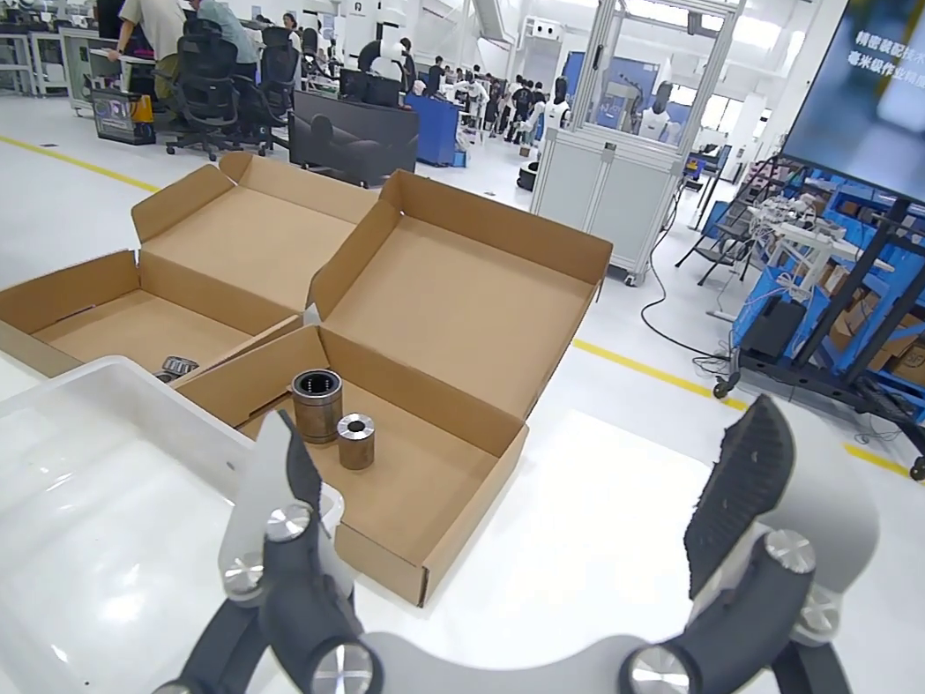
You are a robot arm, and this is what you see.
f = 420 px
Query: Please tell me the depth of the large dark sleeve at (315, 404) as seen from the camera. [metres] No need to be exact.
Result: 0.44
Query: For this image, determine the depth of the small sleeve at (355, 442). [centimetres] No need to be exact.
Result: 44
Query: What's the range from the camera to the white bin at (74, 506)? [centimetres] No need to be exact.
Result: 36
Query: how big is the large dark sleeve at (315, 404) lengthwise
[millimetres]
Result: 84
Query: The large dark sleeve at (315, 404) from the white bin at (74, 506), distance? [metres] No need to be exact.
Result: 0.23
